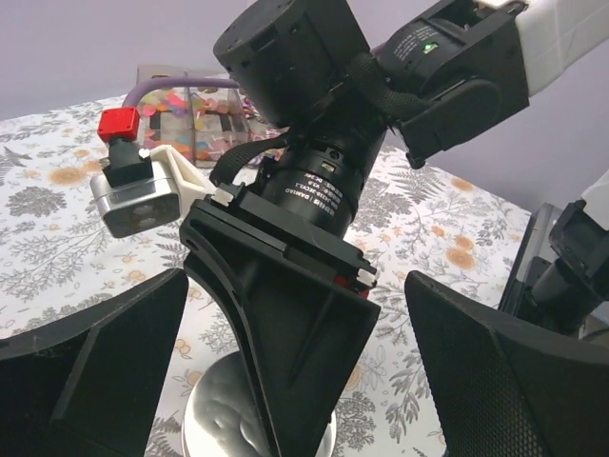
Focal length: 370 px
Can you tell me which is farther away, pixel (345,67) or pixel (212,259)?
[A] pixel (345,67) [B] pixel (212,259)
[A] pixel (345,67)
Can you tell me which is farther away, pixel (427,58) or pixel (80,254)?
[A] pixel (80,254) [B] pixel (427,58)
[A] pixel (80,254)
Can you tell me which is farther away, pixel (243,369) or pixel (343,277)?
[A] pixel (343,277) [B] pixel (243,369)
[B] pixel (243,369)
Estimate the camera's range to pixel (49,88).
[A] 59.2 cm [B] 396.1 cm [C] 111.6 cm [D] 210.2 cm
[A] 59.2 cm
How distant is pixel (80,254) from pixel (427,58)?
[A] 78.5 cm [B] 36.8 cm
[B] 36.8 cm
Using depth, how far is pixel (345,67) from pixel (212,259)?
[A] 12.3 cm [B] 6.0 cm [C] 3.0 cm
[A] 12.3 cm
